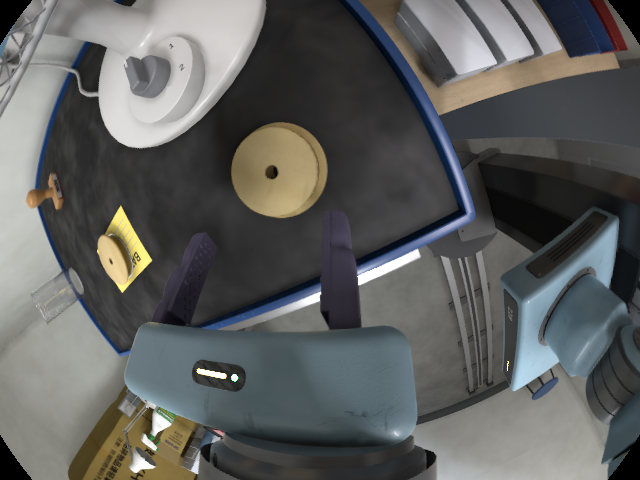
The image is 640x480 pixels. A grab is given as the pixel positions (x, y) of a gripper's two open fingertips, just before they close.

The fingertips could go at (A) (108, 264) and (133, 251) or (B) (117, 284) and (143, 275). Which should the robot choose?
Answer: A

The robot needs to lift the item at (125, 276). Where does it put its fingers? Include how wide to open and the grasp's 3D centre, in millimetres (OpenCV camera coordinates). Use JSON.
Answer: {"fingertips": [[105, 225], [134, 286]], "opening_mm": 89, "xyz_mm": [-259, 21, 208]}

